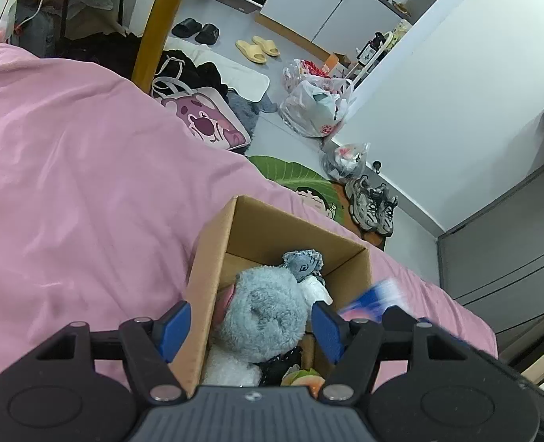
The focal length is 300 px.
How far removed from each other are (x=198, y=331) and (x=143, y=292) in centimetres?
9.4

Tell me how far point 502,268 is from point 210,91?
140.8cm

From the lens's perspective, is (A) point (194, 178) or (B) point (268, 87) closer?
(A) point (194, 178)

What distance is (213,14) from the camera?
160.1 cm

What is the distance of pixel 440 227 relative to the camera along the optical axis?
55.76 inches

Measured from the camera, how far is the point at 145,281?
0.803 ft

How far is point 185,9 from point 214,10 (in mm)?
258

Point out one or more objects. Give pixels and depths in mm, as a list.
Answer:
- box [212, 258]: 217 mm

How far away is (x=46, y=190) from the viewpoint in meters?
0.229

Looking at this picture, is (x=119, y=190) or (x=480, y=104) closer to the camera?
(x=119, y=190)

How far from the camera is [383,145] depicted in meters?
1.225

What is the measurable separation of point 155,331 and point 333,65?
1.625 meters

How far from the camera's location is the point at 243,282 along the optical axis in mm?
227

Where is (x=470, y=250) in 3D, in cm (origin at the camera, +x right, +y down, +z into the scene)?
(100.4, 13.3, 123.0)

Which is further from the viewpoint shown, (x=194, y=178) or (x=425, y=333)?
(x=194, y=178)

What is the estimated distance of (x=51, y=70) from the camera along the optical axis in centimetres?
27.0

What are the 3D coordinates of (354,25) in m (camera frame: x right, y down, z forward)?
(0.606, -1.391, 1.686)

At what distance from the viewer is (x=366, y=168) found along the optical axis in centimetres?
126.3
